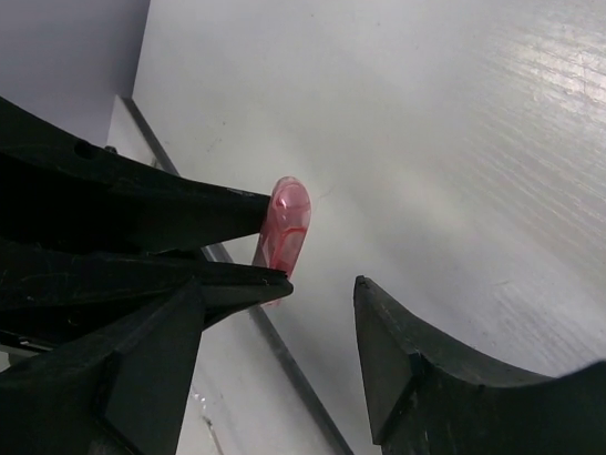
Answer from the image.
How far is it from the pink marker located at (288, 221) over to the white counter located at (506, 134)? I'd say 109 mm.
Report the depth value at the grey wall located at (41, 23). 533 mm, roughly.
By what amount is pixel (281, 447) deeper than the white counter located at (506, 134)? Pixel (281, 447) is 122 mm farther back.
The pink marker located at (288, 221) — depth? Roughly 141 mm.
